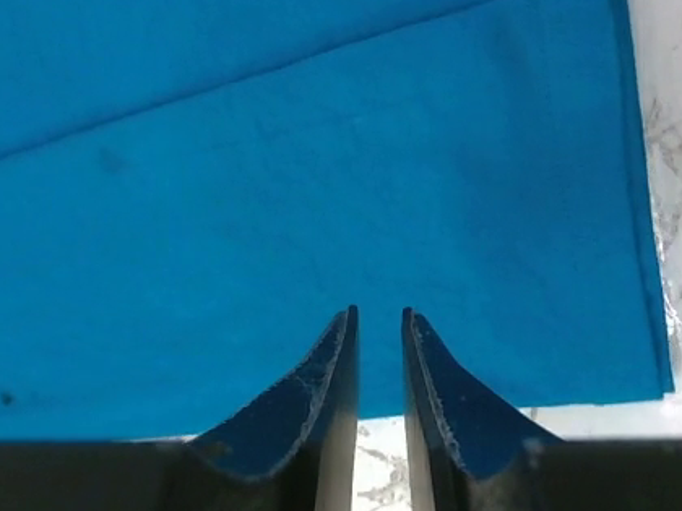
Q: I want to know how far the surface at <677, 205> is from the camera. Report lengths in centimetres. Round it.
A: 18
Q: The surface at <484, 237> or the surface at <148, 208>: which one is farther away from the camera?
A: surface at <148, 208>
Q: For this image, is the camera closer to the surface at <497, 182> or not, when compared with the surface at <49, 51>?
A: Yes.
